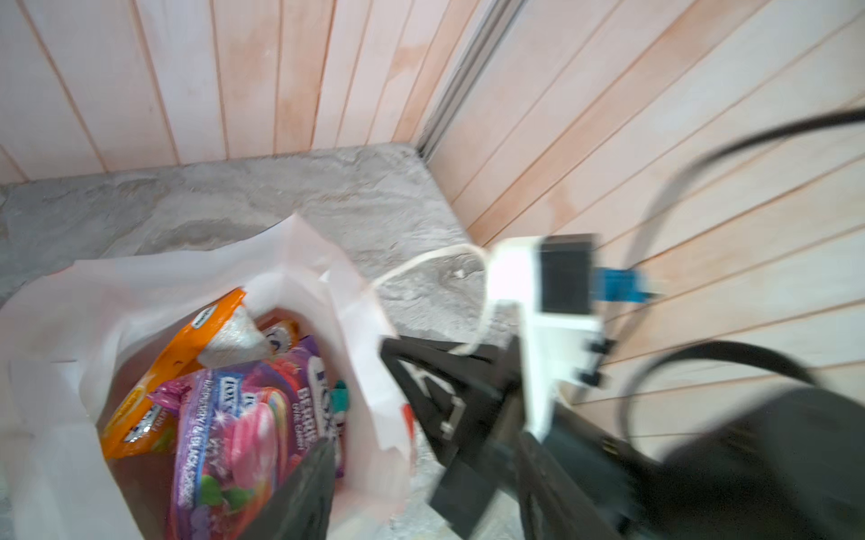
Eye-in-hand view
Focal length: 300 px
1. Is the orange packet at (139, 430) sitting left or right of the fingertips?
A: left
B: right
A: left
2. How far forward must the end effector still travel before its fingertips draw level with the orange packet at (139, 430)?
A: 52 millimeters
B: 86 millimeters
B: 86 millimeters
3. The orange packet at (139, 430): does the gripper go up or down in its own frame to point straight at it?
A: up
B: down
B: down
